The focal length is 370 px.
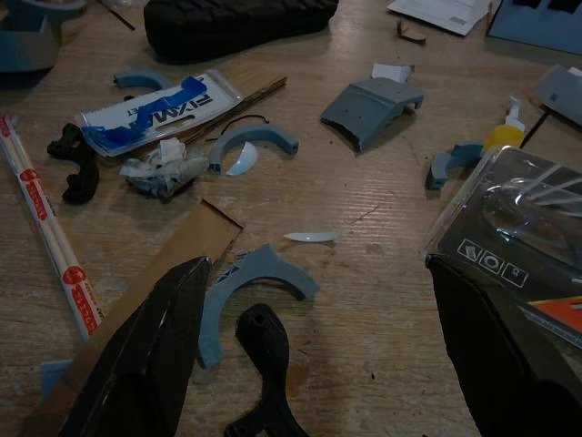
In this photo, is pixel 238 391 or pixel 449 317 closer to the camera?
pixel 449 317

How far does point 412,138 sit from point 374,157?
0.136 ft

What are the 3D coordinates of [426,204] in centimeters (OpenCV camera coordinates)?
(8.7, -0.6, 23.9)

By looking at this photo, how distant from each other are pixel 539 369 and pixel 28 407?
180 mm

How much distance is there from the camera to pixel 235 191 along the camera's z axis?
232mm

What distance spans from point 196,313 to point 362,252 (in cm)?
13.1

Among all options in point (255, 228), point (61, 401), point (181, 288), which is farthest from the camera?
point (255, 228)

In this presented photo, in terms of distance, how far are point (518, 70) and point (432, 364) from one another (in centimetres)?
32.6

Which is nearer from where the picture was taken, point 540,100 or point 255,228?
point 255,228

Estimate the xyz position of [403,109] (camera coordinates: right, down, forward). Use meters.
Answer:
(0.085, -0.079, 0.281)

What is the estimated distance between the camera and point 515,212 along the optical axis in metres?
0.214

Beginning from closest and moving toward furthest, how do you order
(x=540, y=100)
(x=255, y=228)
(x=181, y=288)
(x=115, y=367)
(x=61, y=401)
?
(x=115, y=367), (x=181, y=288), (x=61, y=401), (x=255, y=228), (x=540, y=100)

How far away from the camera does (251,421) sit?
151 mm

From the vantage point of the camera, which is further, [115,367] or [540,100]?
[540,100]

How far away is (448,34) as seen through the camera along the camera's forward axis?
0.406 metres

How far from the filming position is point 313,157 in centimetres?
26.0

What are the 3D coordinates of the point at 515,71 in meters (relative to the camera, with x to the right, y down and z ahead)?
(0.219, -0.139, 0.362)

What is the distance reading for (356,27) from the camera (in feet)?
1.309

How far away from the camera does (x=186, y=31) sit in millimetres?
306

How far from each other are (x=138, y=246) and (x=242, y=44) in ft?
0.755

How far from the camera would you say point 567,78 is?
0.302 meters

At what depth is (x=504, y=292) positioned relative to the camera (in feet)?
0.268

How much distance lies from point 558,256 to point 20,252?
285 mm
